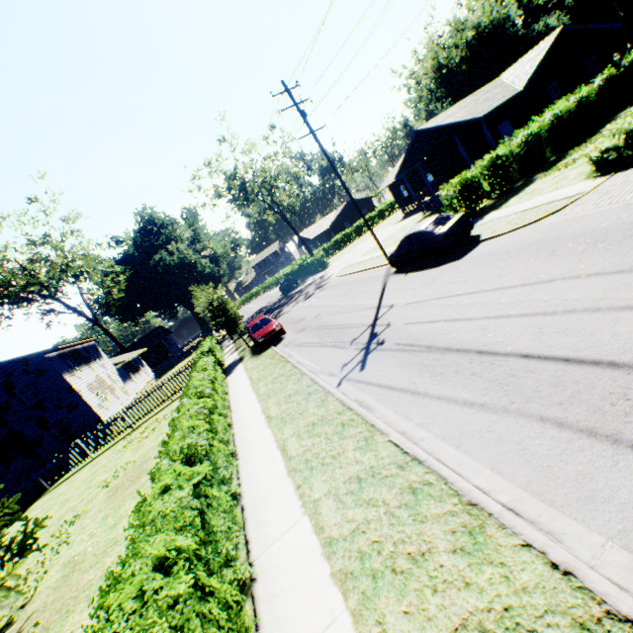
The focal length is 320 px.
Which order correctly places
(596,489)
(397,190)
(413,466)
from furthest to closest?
(397,190) > (413,466) > (596,489)

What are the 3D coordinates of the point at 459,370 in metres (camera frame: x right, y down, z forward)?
(2.94, 1.11, 6.50)

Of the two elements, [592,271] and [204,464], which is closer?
[204,464]

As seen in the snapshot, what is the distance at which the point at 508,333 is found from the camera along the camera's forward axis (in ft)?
21.6

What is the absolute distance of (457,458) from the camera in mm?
4719

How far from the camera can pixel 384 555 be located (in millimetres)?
3971

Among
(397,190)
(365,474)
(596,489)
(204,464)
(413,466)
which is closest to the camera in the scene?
(596,489)

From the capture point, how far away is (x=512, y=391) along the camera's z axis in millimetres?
5199

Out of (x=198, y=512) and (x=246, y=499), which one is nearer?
(x=198, y=512)

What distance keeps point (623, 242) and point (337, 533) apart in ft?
27.5

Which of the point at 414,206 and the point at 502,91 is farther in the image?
the point at 414,206

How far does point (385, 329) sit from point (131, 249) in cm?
6644

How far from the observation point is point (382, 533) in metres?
4.24

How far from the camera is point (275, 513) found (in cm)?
584

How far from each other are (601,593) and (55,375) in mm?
31714

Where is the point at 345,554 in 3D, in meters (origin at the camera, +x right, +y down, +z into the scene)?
(0.40, 3.23, 4.29)

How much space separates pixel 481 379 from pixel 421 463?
208 cm

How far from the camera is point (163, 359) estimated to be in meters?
51.6

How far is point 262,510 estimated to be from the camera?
241 inches

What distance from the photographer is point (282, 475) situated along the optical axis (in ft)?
22.2

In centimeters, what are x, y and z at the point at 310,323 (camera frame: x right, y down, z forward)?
(-38, 43, 1853)

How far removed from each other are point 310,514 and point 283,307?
28.1 m

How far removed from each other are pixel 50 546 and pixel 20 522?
9.87 metres
